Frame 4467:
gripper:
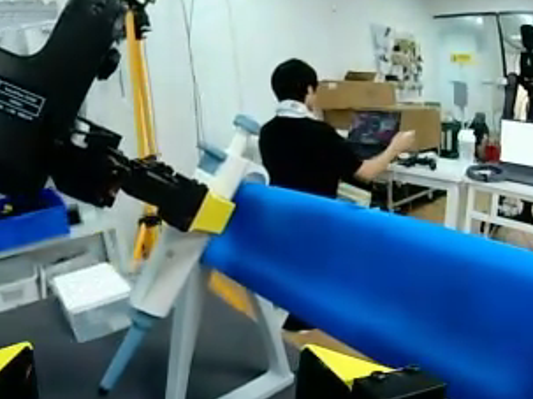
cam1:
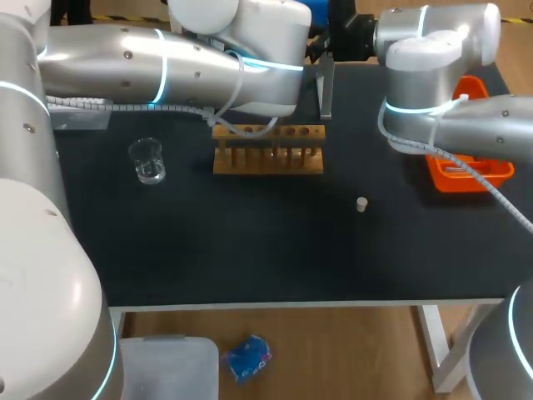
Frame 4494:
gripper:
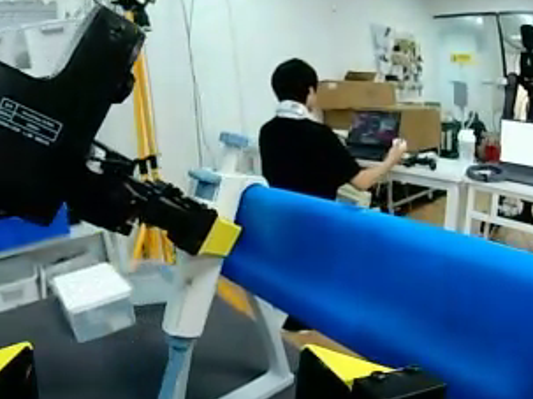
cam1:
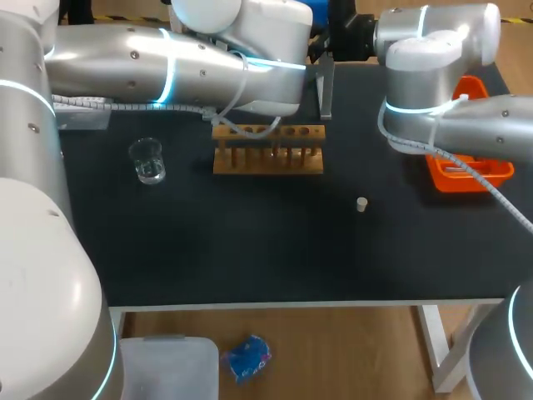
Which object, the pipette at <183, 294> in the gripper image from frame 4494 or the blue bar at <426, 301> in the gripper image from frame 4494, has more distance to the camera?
The pipette

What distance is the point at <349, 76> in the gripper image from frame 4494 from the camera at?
3559 mm

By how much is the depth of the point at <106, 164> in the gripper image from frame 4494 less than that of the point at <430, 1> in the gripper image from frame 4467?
4671 mm

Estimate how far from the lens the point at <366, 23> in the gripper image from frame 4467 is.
3789 mm

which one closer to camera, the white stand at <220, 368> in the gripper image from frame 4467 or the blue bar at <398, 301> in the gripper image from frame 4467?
The blue bar

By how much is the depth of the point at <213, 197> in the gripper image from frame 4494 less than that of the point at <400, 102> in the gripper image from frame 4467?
3874 mm

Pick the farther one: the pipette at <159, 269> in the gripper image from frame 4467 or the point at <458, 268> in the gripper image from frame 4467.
The pipette at <159, 269> in the gripper image from frame 4467

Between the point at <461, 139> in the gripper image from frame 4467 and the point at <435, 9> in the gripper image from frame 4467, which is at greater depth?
The point at <435, 9> in the gripper image from frame 4467

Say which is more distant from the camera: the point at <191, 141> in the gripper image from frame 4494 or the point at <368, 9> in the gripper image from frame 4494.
The point at <368, 9> in the gripper image from frame 4494

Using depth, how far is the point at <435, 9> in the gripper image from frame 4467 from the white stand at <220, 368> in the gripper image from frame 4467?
6146 mm

